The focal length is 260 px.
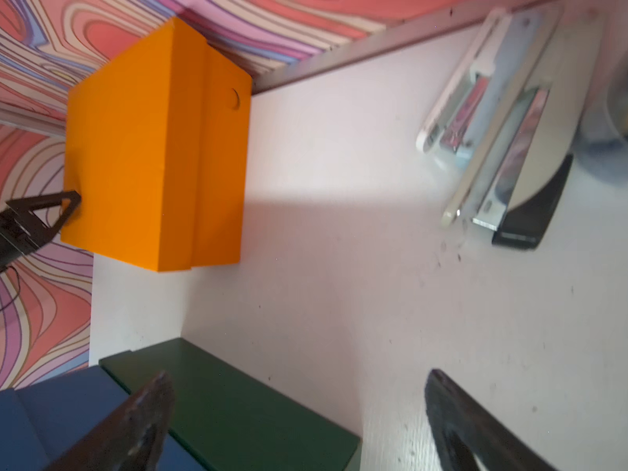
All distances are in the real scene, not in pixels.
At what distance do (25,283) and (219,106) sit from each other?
2.235 feet

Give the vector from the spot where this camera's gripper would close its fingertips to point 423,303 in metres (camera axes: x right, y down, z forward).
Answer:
(0.103, 0.007, 0.149)

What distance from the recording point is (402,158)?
0.260m

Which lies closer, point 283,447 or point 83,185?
point 283,447

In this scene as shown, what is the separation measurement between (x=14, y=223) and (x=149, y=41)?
0.310 m

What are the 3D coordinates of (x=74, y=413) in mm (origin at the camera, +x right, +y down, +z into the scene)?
(-241, 167, 254)

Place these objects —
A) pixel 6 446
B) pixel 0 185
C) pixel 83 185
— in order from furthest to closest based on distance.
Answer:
pixel 0 185, pixel 83 185, pixel 6 446

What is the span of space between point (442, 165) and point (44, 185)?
86.0 cm

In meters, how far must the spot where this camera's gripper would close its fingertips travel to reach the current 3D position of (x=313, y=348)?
0.220

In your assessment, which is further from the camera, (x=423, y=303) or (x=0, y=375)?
(x=0, y=375)

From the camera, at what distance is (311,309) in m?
0.306

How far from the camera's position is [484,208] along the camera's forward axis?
0.201m

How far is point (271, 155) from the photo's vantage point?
0.349 m

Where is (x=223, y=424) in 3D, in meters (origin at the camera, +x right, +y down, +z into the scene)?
(-0.093, 0.178, 0.264)

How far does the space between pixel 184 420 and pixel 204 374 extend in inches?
3.37

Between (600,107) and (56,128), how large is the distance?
0.937 metres

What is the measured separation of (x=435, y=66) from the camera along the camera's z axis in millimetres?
247

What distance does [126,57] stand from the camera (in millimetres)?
326

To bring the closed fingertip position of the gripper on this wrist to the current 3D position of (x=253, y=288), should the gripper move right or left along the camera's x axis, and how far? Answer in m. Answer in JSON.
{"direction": "left", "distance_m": 0.079}

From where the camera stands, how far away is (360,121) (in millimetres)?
284

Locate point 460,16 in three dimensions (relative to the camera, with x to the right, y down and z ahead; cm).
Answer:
(12.9, -18.1, 23.9)

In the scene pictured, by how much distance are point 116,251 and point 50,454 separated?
0.194 meters

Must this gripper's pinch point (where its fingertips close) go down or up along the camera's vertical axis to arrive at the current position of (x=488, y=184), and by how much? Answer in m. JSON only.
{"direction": "up", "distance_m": 0.086}

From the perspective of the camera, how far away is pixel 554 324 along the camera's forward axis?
19.9 centimetres

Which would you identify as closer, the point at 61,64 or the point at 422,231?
the point at 422,231

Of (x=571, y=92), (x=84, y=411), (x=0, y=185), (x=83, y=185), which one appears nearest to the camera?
(x=571, y=92)

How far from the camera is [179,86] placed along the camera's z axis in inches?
11.11
